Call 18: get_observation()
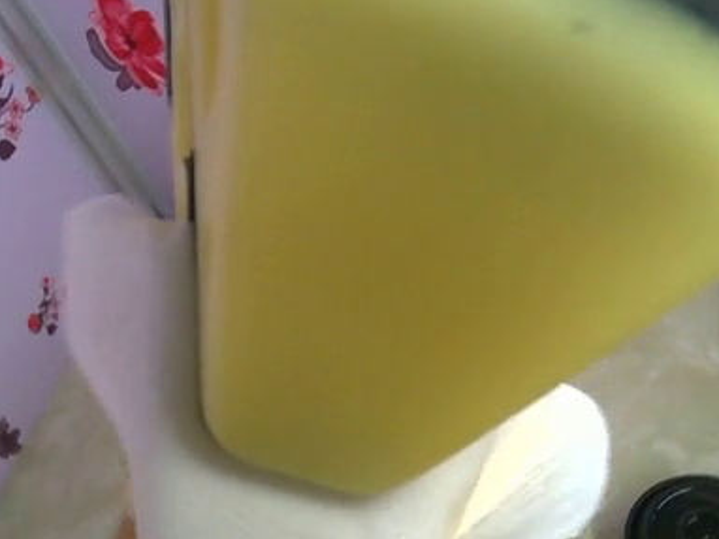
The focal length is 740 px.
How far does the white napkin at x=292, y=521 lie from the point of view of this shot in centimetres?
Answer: 5.6 cm
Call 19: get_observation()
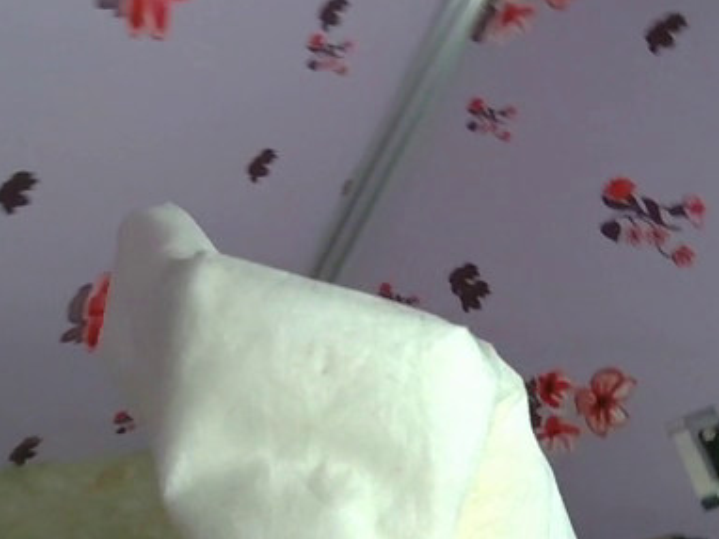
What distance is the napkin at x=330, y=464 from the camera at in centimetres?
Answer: 6.3 cm
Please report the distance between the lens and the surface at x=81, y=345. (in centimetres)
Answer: 78.0 cm
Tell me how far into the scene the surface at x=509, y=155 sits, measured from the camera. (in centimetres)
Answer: 85.0 cm
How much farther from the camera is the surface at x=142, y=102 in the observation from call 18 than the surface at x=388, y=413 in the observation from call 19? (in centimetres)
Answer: 71.4 cm
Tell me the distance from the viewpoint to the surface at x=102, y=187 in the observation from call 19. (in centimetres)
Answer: 70.0 cm
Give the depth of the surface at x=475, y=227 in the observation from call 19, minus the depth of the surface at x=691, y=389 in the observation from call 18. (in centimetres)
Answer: 33.5 cm
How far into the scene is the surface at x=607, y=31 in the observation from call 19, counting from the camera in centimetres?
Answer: 79.1 cm
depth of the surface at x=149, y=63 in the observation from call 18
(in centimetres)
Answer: 74.2 cm
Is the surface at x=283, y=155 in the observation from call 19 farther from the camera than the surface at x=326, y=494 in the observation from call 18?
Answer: yes
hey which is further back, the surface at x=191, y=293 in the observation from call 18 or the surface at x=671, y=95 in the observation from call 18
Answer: the surface at x=191, y=293 in the observation from call 18
